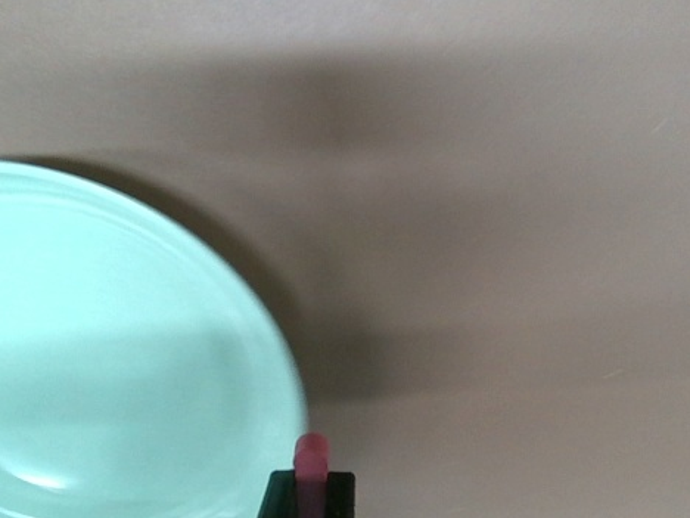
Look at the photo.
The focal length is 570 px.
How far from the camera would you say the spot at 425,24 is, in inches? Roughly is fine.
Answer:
7 inches.
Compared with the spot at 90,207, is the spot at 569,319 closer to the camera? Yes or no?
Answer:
No.
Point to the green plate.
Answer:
47,371
